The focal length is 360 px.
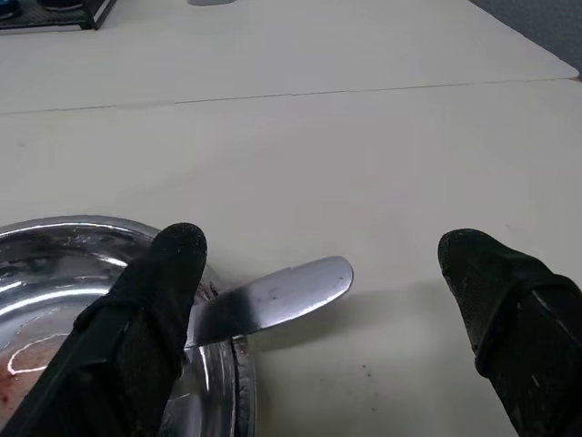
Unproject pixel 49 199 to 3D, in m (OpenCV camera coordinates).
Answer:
(-0.128, -0.011, 0.190)

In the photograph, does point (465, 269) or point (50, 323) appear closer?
point (465, 269)

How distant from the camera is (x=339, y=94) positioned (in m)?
0.261

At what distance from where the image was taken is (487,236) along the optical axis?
9.0 centimetres

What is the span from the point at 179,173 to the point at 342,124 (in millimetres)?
108

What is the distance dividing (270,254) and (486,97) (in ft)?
0.689

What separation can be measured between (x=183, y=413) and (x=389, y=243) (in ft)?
0.348

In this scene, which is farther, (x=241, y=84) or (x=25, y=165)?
(x=241, y=84)

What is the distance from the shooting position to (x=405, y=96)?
256 millimetres

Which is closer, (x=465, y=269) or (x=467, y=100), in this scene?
(x=465, y=269)

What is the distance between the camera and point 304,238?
16.5 cm

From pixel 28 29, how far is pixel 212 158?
12.66 inches

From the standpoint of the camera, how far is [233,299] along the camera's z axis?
11.2 cm

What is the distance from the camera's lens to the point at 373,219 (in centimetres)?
17.2

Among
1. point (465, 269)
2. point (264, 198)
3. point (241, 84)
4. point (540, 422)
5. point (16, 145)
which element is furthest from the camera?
point (241, 84)

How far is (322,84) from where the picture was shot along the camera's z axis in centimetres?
27.3

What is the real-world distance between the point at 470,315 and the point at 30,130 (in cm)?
27.9

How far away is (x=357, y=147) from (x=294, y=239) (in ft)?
0.269

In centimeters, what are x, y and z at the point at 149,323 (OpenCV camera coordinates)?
(-2.6, 2.0, 6.7)

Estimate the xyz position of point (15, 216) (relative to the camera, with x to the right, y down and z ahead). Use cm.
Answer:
(-14.0, -0.2, 18.2)

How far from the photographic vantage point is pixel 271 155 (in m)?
0.212

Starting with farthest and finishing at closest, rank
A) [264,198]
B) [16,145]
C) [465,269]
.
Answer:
[16,145], [264,198], [465,269]

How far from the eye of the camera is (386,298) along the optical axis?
0.143 m
